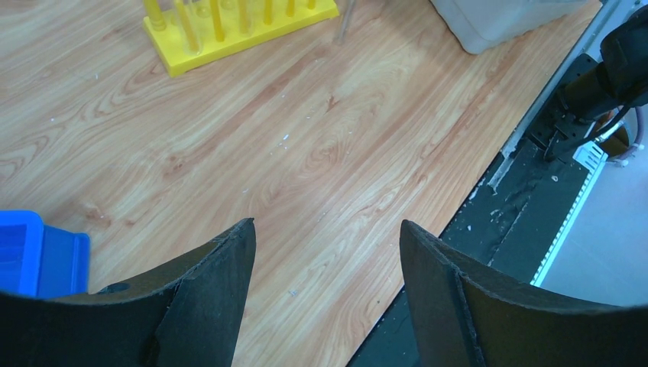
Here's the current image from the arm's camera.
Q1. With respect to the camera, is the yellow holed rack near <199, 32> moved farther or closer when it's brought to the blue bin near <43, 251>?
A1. closer

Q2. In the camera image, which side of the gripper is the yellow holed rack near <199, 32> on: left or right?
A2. left

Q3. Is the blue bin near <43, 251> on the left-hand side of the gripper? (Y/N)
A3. Y

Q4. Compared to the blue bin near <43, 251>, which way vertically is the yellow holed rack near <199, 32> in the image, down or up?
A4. up

